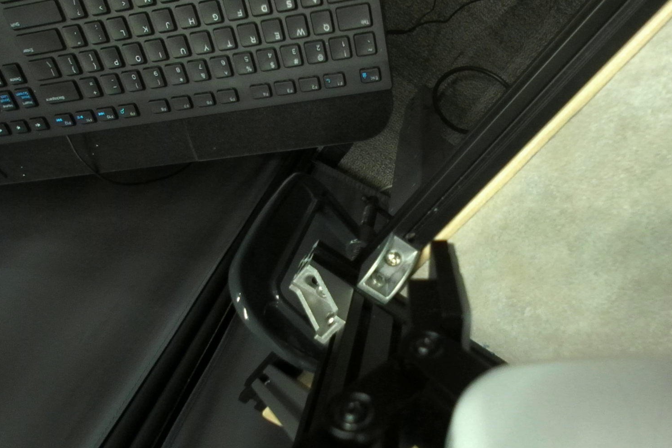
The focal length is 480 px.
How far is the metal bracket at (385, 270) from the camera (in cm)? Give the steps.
Actual size ≈ 3.5 cm
Endpoints: (369, 295), (406, 242)
Size in pixels = √((406 - 369)² + (295 - 242)²) = 65 px
Distance from the camera = focal length × actual size / size in pixels = 480 × 3.5 / 65 = 25.8 cm
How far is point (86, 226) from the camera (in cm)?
67.9
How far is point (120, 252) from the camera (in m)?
0.676
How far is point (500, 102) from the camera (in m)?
0.226
